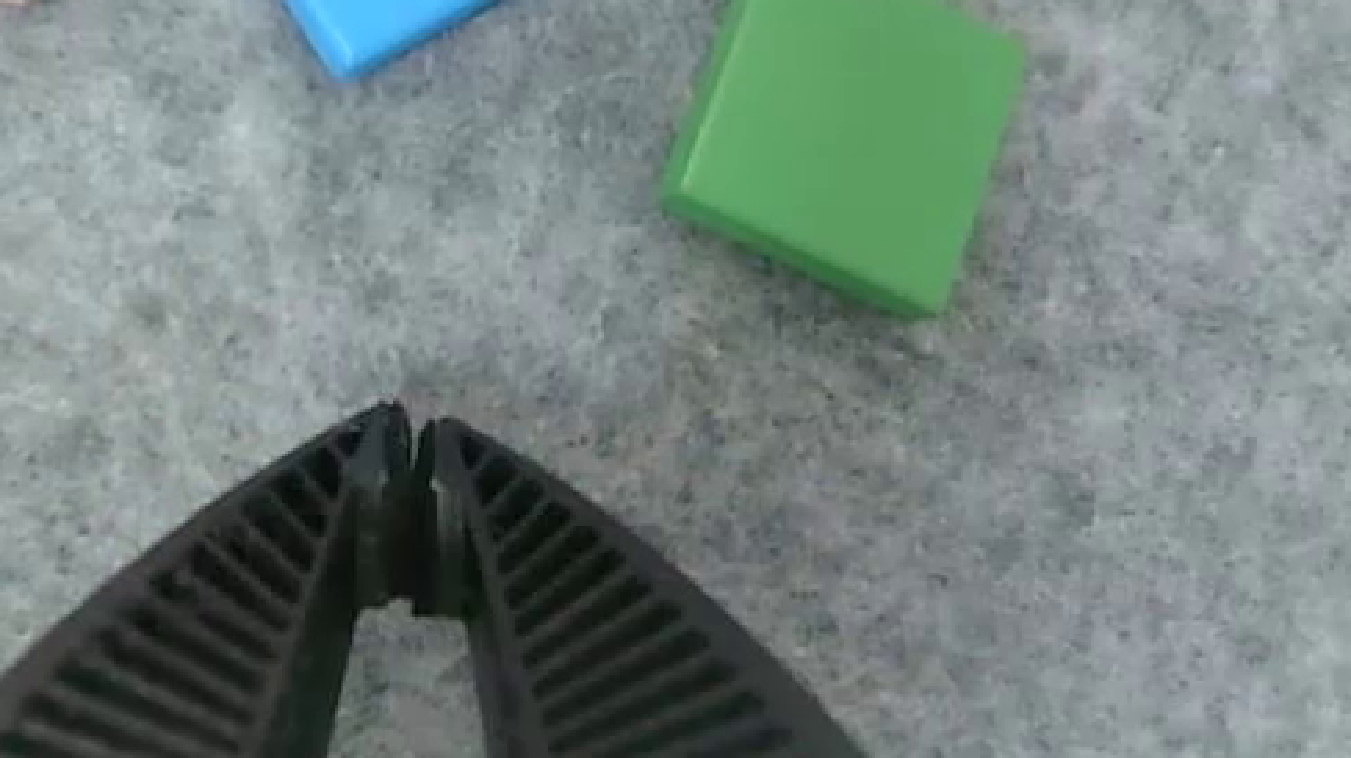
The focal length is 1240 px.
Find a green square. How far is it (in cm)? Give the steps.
Position in the image: (848, 117)
Opposite edges: (709, 66), (990, 175)
Size in pixels = sqrt((990 - 709)^2 + (175 - 66)^2) = 301 px
True size ≈ 3.6 cm
Distance = focal length * true size / size in pixels = 1240 * 3.6 / 301 = 14.8 cm
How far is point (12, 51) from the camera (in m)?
0.136
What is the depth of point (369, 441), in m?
0.120
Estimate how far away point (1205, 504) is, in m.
0.160
